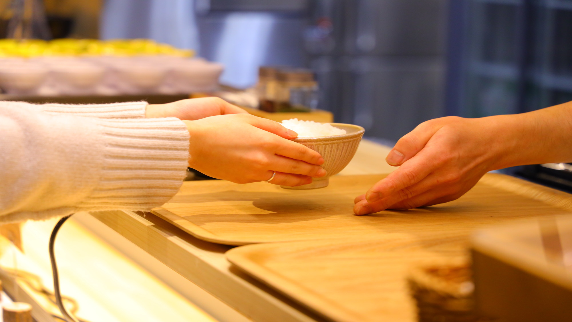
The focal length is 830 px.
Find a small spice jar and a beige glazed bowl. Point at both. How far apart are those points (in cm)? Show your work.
Small spice jar: pixel (267, 88), depth ≈ 140.7 cm
Beige glazed bowl: pixel (332, 152), depth ≈ 78.8 cm
Gap across the image ≈ 13.9 cm
Depth gap = 140.7 - 78.8 = 61.9 cm
Total distance = √(gap across the image² + depth gap²) = √(13.9² + 61.9²) = 63.4 cm
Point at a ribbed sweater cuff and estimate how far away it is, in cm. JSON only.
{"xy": [139, 163], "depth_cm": 71.9}
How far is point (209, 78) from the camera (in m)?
1.666
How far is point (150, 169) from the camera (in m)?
0.726
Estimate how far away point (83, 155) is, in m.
0.687
